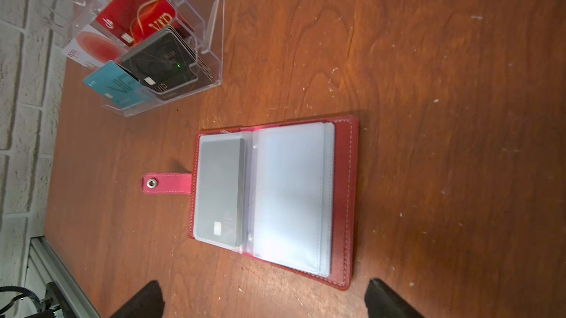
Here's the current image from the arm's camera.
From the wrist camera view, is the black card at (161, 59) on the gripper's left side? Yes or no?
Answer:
Yes.
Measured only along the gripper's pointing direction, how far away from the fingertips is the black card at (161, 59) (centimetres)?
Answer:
Around 16.8 cm.
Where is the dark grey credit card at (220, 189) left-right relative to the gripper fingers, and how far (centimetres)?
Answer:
3.6 cm to the left.
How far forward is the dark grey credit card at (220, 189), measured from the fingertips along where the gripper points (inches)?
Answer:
Around 4.0 in.
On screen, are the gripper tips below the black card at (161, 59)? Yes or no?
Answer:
Yes.
